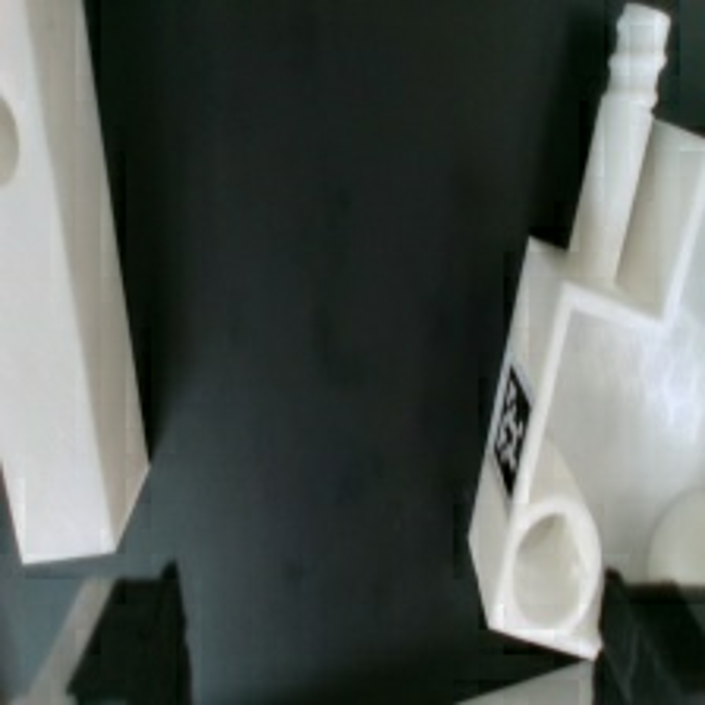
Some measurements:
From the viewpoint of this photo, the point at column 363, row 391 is 7 inches away.
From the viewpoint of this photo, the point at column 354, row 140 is 6 inches away.
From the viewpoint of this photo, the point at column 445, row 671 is 8 inches away.
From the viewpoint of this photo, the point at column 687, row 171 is 6 inches away.
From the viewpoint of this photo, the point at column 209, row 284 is 7 inches away.
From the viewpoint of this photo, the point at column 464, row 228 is 7 inches away.
